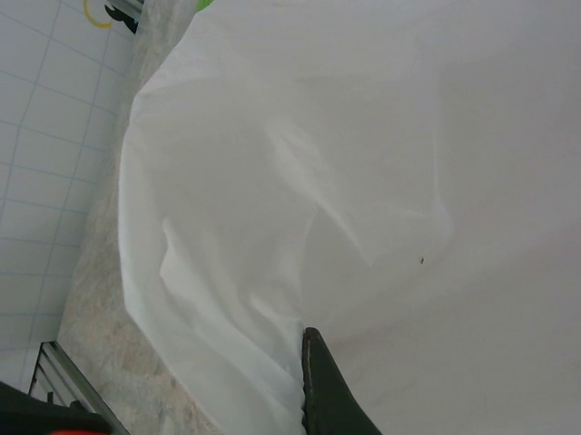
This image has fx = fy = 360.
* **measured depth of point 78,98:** 0.70m.
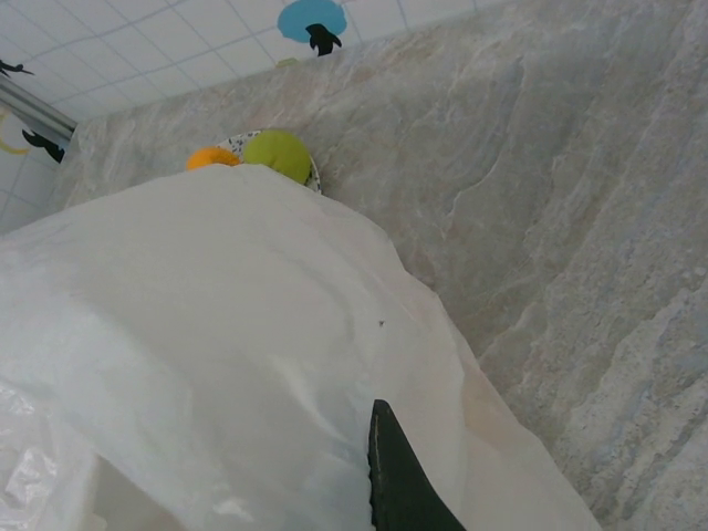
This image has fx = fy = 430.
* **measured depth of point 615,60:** 0.35m.
